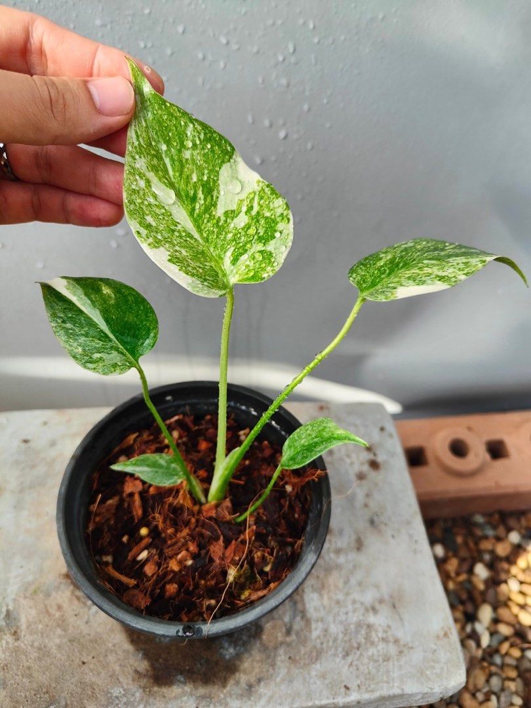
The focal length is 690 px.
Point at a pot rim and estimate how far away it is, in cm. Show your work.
Pixel: (202, 625)
Edge pixels: (58, 525), (321, 547)
Apparent span = √((321 - 58)² + (547 - 525)²) = 264 px
Real span ≈ 11.6 cm
Depth = focal length × real span / apparent span = 690 × 11.6 / 264 = 30.3 cm
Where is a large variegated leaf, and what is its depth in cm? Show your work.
Pixel: (198, 200)
Edge pixels: (130, 62), (255, 281)
Apparent span = √((255 - 130)² + (281 - 62)²) = 252 px
Real span ≈ 9.6 cm
Depth = focal length × real span / apparent span = 690 × 9.6 / 252 = 26.3 cm
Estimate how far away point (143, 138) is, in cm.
24.6
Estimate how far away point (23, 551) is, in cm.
38.2
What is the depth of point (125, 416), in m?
0.366
